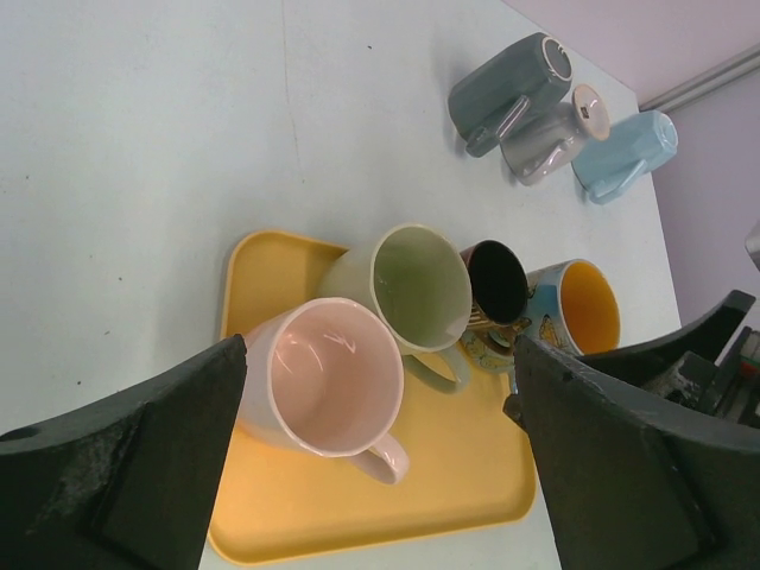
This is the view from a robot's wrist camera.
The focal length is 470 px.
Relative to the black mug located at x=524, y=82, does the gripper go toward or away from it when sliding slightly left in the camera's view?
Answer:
away from
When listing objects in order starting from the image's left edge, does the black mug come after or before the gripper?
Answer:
after
